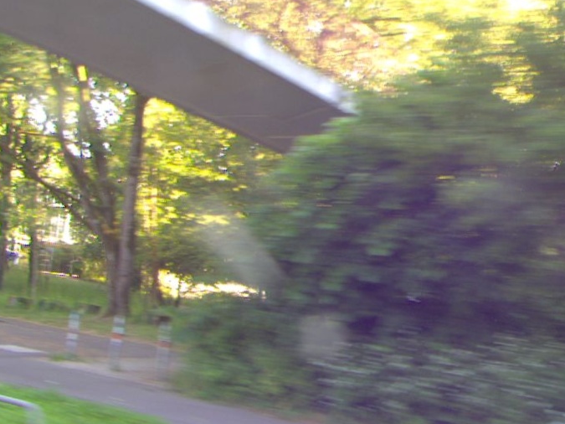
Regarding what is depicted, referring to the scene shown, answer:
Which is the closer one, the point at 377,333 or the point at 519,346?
the point at 519,346

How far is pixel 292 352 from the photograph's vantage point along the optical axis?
13847 millimetres

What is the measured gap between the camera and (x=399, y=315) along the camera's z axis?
10349 millimetres

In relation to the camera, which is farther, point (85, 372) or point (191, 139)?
point (191, 139)

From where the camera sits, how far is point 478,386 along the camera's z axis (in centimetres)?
946

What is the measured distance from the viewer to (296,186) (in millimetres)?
12059

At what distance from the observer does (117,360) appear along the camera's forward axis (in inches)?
667

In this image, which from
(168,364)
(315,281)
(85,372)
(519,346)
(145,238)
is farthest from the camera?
(145,238)

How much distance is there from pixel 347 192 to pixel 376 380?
2.39m

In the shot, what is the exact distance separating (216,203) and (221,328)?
512 inches

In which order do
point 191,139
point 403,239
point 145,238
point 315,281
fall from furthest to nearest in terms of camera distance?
point 145,238 → point 191,139 → point 315,281 → point 403,239

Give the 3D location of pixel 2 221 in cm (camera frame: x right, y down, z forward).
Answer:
(-1336, 65, 4336)

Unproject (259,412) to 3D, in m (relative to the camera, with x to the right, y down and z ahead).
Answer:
(-0.34, 2.72, 11.64)

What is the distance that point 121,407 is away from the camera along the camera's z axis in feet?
35.8

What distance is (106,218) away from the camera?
27.6m

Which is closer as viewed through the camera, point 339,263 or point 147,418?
point 147,418

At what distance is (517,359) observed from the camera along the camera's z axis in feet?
30.7

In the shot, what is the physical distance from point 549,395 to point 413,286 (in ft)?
6.73

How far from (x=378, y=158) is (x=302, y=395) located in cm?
337

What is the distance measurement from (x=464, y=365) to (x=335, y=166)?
306 centimetres

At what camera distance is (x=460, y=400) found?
32.6 feet

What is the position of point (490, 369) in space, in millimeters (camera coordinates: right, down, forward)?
(2440, 1751, 9404)

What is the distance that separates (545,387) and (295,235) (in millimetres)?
3718
